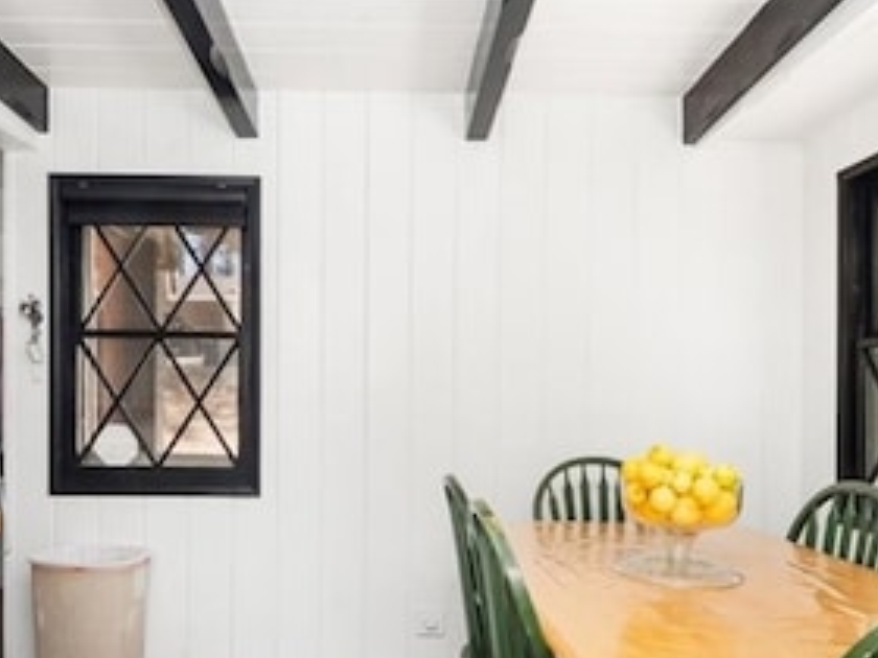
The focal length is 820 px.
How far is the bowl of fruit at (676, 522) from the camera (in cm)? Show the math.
Endpoints: (679, 449), (679, 584)
Real size ≈ 30.8 cm
Size in pixels = 584 − 449 = 135 px
Depth = focal length × real size / size in pixels = 820 × 30.8 / 135 = 187.1 cm
